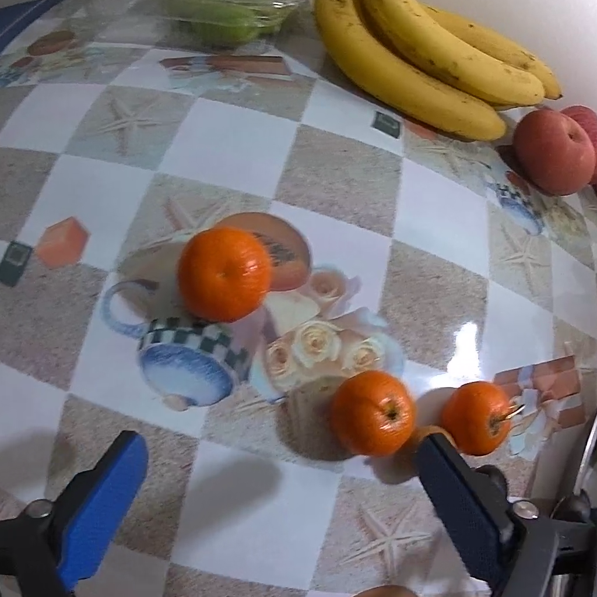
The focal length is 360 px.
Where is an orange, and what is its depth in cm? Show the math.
Pixel: (223, 270)
Opposite edges: (224, 227), (224, 322)
Size in pixels = 322 - 227 = 95 px
Actual size ≈ 3.9 cm
Depth = focal length × actual size / size in pixels = 360 × 3.9 / 95 = 14.8 cm
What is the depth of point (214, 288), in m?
0.135
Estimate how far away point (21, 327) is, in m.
0.147
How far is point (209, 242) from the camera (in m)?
0.135
